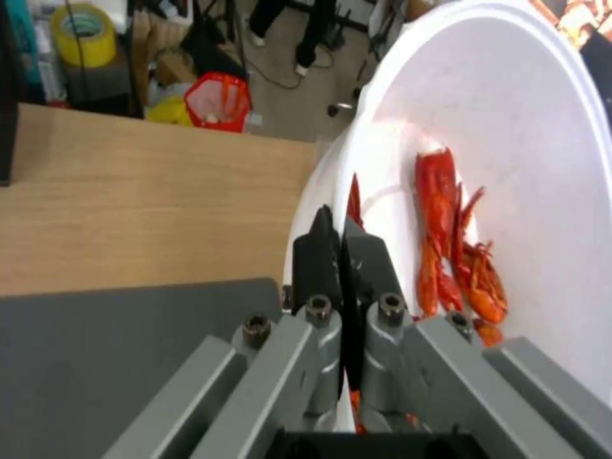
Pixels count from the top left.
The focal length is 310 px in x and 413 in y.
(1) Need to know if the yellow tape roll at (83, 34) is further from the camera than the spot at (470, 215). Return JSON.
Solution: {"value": true}
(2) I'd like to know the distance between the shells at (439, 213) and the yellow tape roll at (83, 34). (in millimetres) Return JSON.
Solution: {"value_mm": 872}
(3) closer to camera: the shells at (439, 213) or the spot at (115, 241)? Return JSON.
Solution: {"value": "shells at (439, 213)"}
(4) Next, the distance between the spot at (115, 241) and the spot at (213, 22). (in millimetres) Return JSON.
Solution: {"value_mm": 1890}
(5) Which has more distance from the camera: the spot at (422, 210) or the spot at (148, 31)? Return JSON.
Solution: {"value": "spot at (148, 31)"}
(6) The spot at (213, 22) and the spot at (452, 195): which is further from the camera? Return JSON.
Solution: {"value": "spot at (213, 22)"}
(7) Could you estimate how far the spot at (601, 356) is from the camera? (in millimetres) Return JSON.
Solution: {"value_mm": 198}
